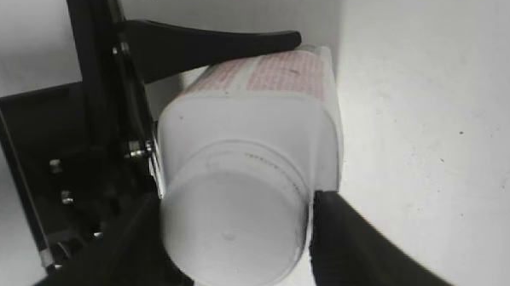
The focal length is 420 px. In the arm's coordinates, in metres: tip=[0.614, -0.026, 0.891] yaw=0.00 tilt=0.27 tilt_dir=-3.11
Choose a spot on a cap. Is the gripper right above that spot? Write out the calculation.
Cap: pixel (232, 237)
Where the gripper would land: (237, 223)
Gap right in the image ≈ 0.003 m
Gap up in the image ≈ 0.009 m (as if seen from straight overhead; perspective puts the point's pixel below the landing spot)
Image right, in the arm's axes = (cos(yaw), sin(yaw)) = (cos(0.00), sin(0.00)) = (1.000, 0.000)
Image up, in the arm's axes = (-sin(yaw), cos(yaw)) = (0.000, 1.000)
Move = gap right × image right + gap up × image up = 0.003 × (1.000, 0.000) + 0.009 × (0.000, 1.000) = (0.003, 0.009) m
Goal = tip + move = (0.614, -0.026) + (0.003, 0.009) = (0.617, -0.017) m
Length of the move = √(0.003² + 0.009²) = 0.009 m
Lined up (within 0.02 m)? 0.009 < 0.02, so yes
